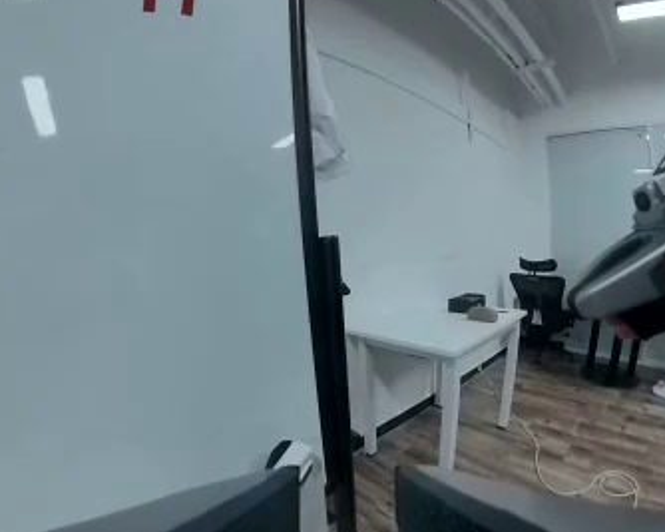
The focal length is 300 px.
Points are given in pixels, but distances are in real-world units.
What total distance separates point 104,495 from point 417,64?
2525 mm

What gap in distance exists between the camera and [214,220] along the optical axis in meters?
0.26

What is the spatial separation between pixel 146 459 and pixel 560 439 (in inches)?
83.71

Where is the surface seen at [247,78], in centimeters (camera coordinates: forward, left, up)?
(27.4, 8.1, 18.4)

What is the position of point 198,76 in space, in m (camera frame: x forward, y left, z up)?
(0.244, 0.118, 0.172)

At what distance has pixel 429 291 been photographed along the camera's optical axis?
1.95 metres

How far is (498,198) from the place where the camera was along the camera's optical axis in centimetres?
263.8

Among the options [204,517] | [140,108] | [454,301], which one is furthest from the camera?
[454,301]

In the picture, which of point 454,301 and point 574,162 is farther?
point 574,162

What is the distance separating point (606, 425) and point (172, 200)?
8.226 feet

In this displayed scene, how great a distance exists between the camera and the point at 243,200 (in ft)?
0.90

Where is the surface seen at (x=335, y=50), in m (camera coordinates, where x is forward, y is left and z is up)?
(1.512, -0.011, 1.172)

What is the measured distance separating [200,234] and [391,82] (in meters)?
1.94

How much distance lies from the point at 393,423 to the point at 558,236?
2.81m

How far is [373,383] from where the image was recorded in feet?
5.37

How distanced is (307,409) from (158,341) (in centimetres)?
17.9

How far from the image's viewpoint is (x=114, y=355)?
19.8 cm

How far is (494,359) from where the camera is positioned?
2665 millimetres

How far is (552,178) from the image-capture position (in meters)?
2.96

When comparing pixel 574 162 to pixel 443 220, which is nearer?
pixel 443 220

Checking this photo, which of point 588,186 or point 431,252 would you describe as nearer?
point 431,252

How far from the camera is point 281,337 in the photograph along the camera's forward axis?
0.29 metres

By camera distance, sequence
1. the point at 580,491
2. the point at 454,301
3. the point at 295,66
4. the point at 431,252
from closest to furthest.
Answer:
the point at 295,66 → the point at 580,491 → the point at 454,301 → the point at 431,252
